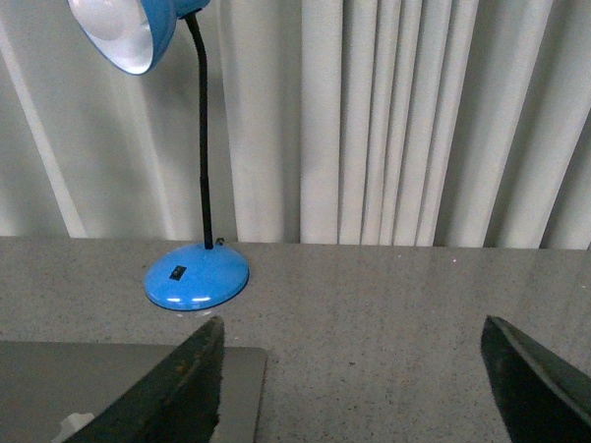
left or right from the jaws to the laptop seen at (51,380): Left.
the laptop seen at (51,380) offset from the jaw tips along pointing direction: 184 mm.
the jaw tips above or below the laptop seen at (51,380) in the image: Above.
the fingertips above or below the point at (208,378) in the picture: Above.
